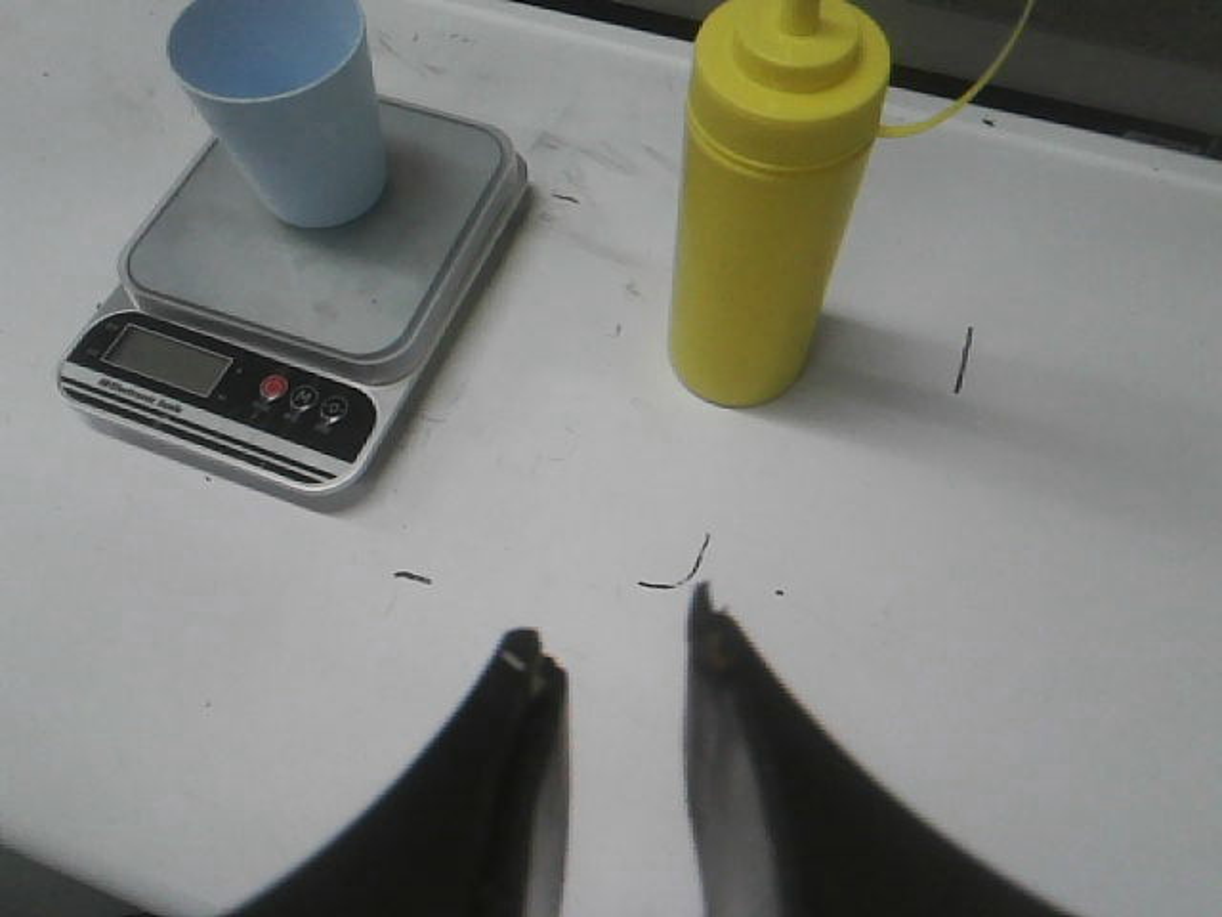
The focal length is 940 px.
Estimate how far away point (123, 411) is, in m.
0.40
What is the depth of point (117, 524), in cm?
39.1
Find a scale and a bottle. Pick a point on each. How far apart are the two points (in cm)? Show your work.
Scale: at (260, 348), depth ≈ 41.2 cm
Bottle: at (791, 75), depth ≈ 27.7 cm
Gap in the image plane ≈ 21.5 cm
Depth gap = 41.2 − 27.7 = 13.5 cm
Straight-line distance = √(gap in the image plane² + depth gap²) = √(21.5² + 13.5²) = 25.4 cm
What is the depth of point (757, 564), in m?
0.38
